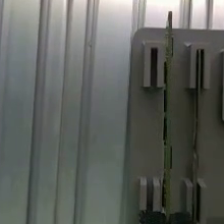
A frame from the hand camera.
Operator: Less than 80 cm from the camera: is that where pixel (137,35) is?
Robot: Yes.
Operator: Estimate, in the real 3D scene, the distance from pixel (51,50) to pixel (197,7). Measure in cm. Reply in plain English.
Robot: The distance from pixel (51,50) to pixel (197,7) is 12.9 cm.
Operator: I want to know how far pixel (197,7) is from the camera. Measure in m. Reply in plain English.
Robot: The distance from the camera to pixel (197,7) is 0.332 m.
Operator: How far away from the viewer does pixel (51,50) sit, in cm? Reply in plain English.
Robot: Measured from the camera, pixel (51,50) is 34.1 cm away.
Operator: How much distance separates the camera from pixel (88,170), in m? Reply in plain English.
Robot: Seen from the camera, pixel (88,170) lies at a depth of 0.344 m.
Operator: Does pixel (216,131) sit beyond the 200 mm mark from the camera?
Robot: Yes.
